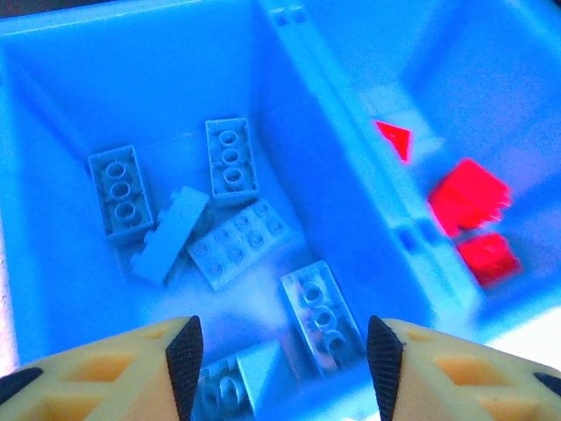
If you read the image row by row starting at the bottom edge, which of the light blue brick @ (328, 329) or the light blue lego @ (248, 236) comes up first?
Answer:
the light blue brick
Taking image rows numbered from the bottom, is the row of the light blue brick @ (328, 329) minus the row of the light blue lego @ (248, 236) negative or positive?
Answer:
negative
